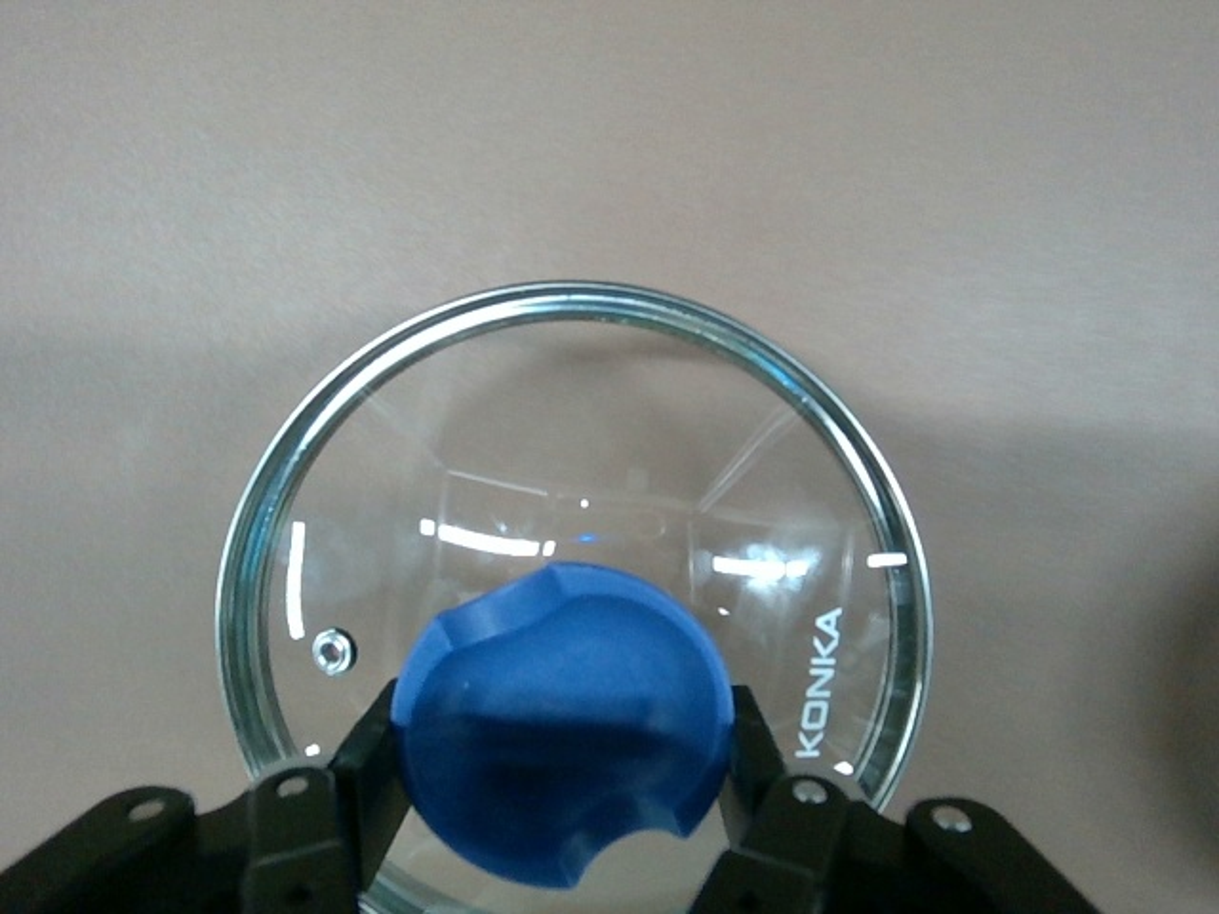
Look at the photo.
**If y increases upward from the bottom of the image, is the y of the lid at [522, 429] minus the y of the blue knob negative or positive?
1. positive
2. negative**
1.

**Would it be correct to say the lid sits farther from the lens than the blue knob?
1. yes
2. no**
1.

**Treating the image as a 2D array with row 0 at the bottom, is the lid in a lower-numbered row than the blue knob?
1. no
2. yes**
1.

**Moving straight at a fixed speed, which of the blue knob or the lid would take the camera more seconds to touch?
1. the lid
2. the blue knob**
1.

